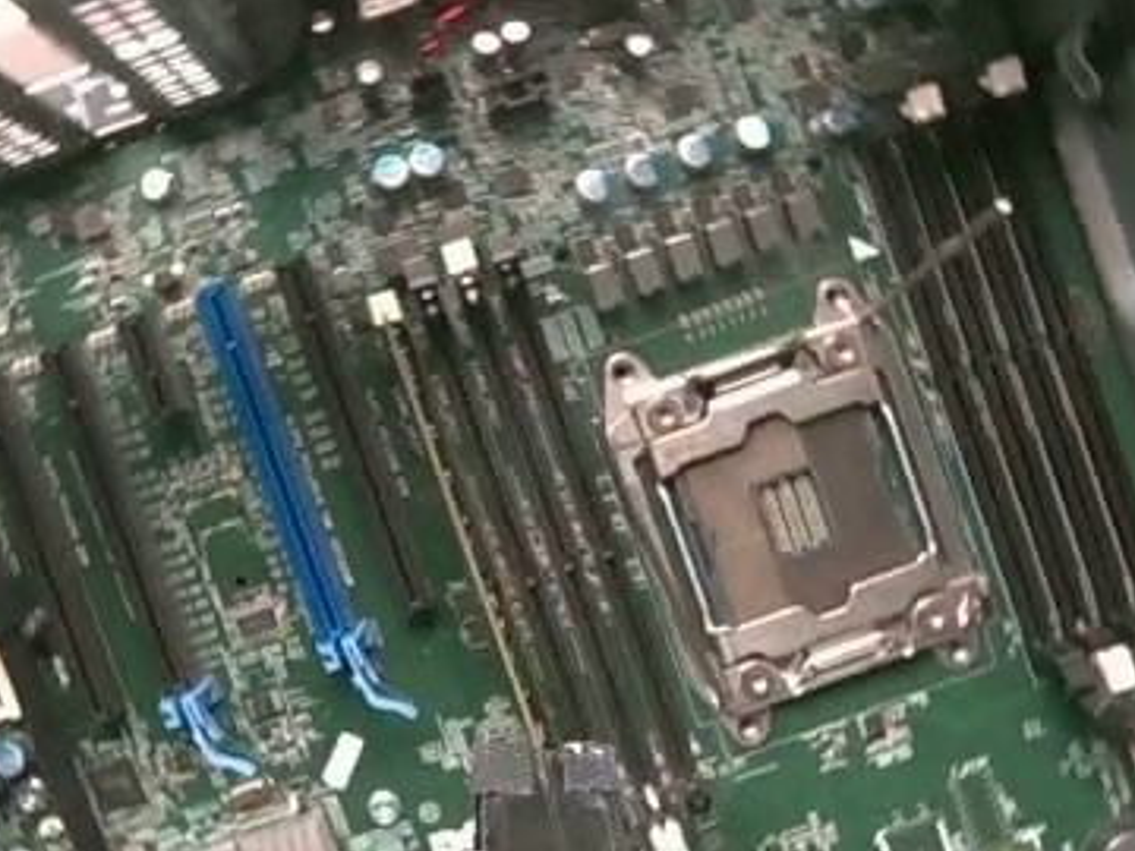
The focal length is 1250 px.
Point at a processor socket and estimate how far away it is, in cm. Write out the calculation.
Position in the image: (796, 515)
Endpoints: (735, 357), (853, 672)
Size in pixels = √((853 - 735)² + (672 - 357)²) = 336 px
Actual size ≈ 8.3 cm
Distance from the camera = focal length · actual size / size in pixels = 1250 · 8.3 / 336 = 30.9 cm
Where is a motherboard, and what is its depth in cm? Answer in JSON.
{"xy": [606, 360], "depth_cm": 30.9}
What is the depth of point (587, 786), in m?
0.14
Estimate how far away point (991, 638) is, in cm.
31.0
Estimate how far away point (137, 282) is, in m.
0.31
